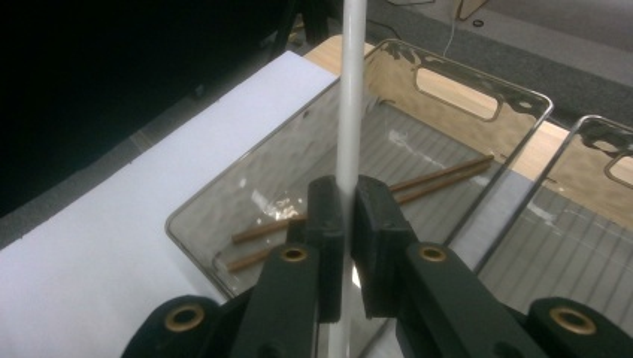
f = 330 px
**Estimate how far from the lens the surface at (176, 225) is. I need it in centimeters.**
Roughly 22.9 centimeters from the viewpoint.

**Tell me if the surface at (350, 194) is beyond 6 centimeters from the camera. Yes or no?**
Yes.

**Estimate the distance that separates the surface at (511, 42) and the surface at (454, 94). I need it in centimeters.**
Estimated: 151.5 centimeters.

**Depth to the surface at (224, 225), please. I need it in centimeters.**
I'd say 27.6 centimeters.

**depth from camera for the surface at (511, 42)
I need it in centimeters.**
Its depth is about 148.4 centimeters.

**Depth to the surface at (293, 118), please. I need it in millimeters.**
The camera is 269 millimeters from the surface at (293, 118).

